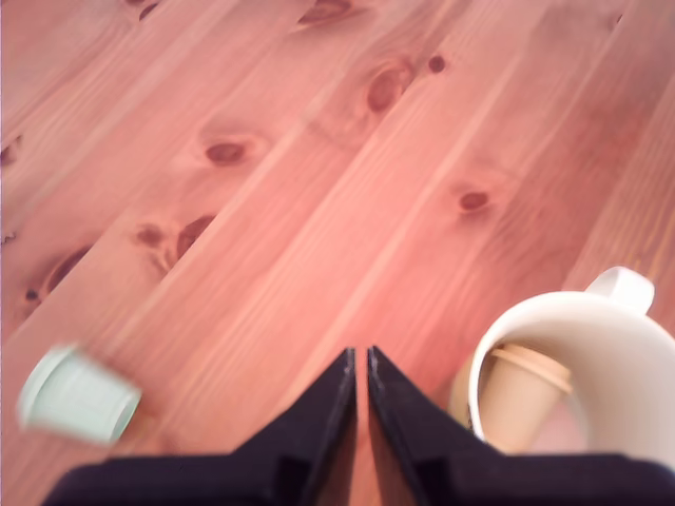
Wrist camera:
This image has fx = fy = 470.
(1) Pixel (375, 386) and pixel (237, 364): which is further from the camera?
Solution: pixel (237, 364)
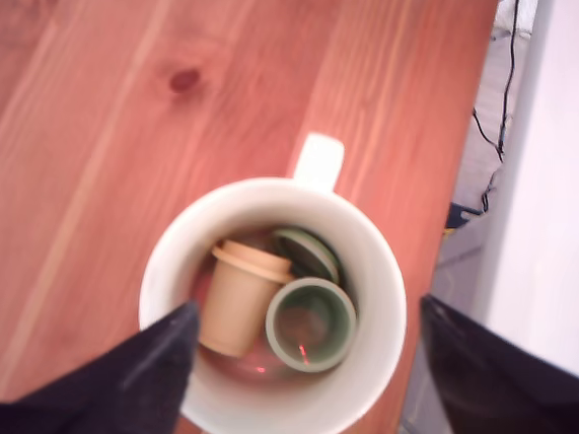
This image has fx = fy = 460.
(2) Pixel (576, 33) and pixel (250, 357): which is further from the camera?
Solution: pixel (576, 33)
